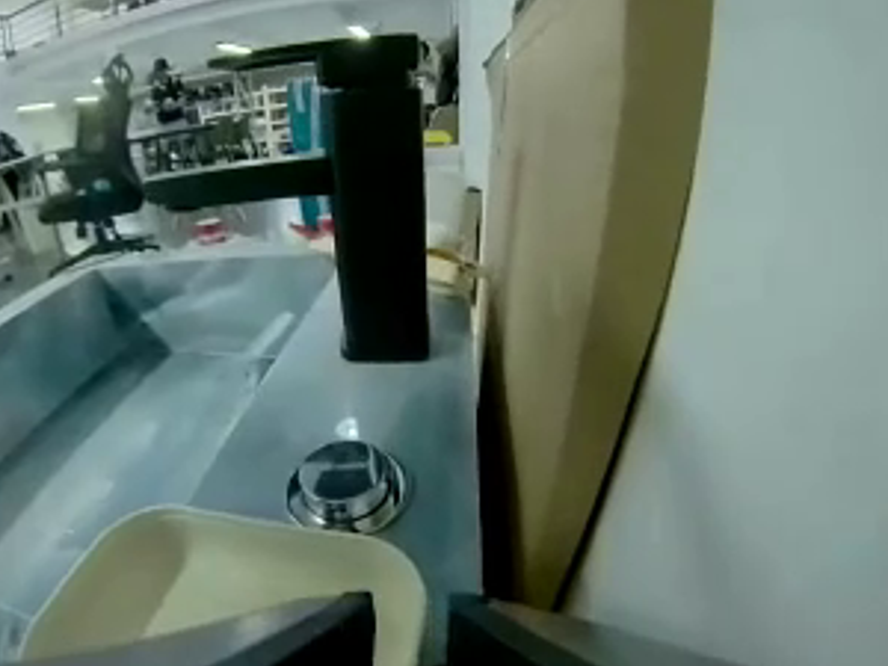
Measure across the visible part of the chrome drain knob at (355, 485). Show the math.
True size ≈ 4.8 cm
Edges: (292, 477), (409, 493)
Size in the image = √((409 - 292)² + (493 - 477)²) = 118 px
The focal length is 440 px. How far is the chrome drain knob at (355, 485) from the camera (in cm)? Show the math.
Distance from the camera = focal length · true size / size in the image = 440 · 4.8 / 118 = 17.9 cm
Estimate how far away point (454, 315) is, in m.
0.324
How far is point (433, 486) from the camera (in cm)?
18.1
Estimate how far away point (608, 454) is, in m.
0.114
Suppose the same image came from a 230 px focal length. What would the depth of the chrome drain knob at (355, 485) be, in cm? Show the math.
Distance from the camera = focal length · true size / size in the image = 230 · 4.8 / 118 = 9.4 cm
